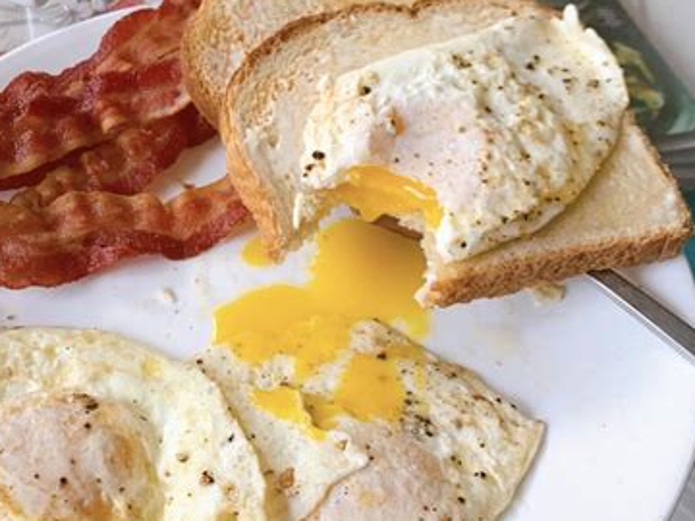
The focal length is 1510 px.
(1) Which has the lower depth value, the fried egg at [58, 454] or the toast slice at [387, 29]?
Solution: fried egg
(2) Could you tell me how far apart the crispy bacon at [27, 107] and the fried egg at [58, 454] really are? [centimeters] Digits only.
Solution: 12.4
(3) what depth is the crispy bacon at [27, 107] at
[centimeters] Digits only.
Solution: 44.7
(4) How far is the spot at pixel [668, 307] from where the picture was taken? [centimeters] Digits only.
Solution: 41.0
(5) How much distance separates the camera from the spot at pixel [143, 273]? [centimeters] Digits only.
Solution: 42.1
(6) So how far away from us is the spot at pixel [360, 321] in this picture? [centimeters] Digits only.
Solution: 40.4
